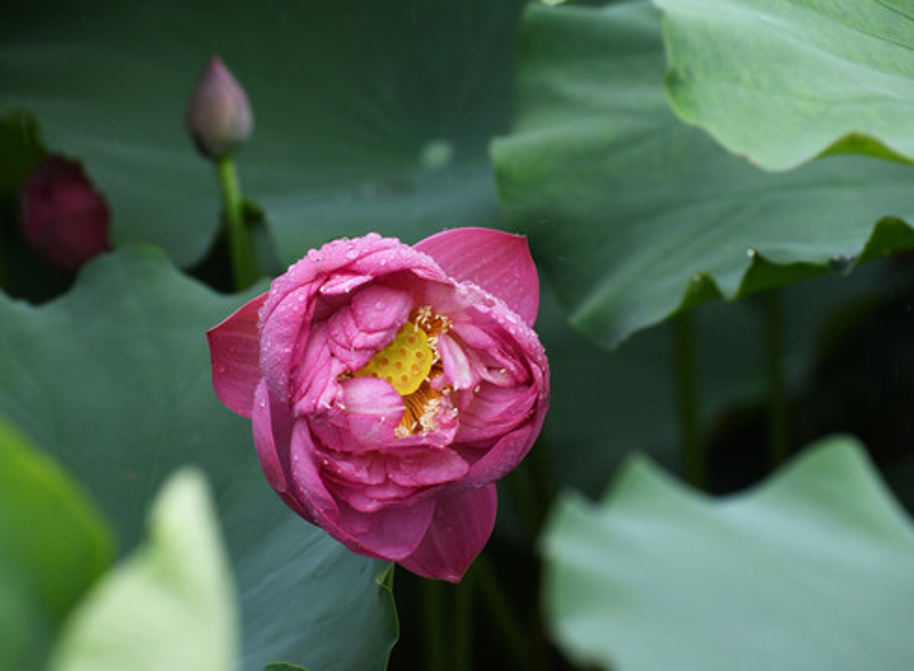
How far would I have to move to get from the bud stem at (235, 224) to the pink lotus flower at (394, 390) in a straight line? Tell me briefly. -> About 29.8 centimetres, straight-line.
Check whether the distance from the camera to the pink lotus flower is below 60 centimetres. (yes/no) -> no
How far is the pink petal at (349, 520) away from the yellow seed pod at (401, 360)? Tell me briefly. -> I get 7.8 centimetres.
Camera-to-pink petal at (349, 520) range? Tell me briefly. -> Roughly 77.2 centimetres.
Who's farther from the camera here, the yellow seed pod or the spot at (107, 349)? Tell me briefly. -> The spot at (107, 349) is further.
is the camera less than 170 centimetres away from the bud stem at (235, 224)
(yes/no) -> yes
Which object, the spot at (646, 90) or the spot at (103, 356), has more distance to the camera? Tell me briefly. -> Looks like the spot at (646, 90).
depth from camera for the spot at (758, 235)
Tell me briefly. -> Roughly 95.9 centimetres from the viewpoint.
